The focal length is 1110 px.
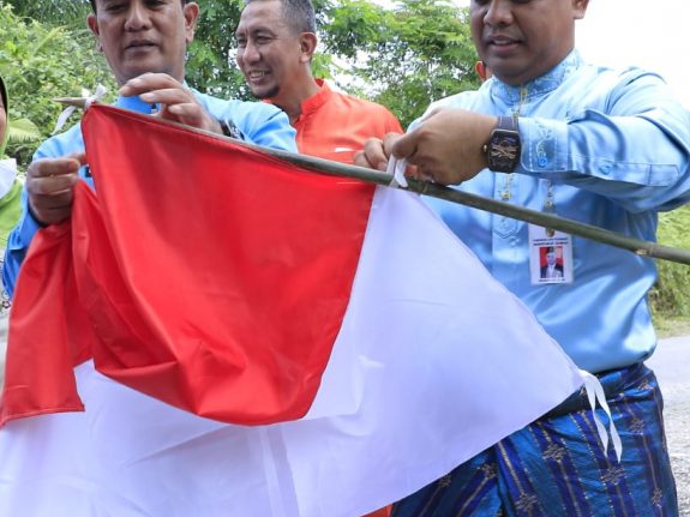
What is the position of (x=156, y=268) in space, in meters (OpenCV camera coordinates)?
(-0.36, 0.02, 2.16)

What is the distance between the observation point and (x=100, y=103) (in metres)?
2.19

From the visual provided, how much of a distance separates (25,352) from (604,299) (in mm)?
1199

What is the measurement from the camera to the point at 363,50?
15481 millimetres

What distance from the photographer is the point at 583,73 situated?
2.52 metres

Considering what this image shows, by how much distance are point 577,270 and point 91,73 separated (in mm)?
9485

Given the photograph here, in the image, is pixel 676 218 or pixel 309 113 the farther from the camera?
pixel 676 218

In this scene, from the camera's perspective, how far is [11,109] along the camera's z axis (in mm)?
9885

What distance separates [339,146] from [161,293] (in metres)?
2.69

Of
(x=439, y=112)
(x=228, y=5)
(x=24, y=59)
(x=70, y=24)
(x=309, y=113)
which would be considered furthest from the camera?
(x=70, y=24)

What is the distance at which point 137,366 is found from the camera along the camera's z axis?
212 centimetres

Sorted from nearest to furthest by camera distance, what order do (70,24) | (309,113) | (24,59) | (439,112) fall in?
1. (439,112)
2. (309,113)
3. (24,59)
4. (70,24)

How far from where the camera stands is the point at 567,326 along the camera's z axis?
2.36 metres

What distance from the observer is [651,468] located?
2371 millimetres

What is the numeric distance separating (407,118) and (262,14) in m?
11.6

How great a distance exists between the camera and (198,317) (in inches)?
85.3

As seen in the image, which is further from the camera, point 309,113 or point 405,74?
point 405,74

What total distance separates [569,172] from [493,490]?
698 millimetres

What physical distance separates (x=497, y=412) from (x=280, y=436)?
0.44 meters

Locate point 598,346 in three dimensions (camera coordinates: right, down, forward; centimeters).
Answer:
(53, 18, 234)

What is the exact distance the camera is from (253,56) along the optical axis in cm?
489

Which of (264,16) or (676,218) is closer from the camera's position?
(264,16)

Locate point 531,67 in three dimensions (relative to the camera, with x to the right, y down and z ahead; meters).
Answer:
(0.42, -0.43, 2.51)
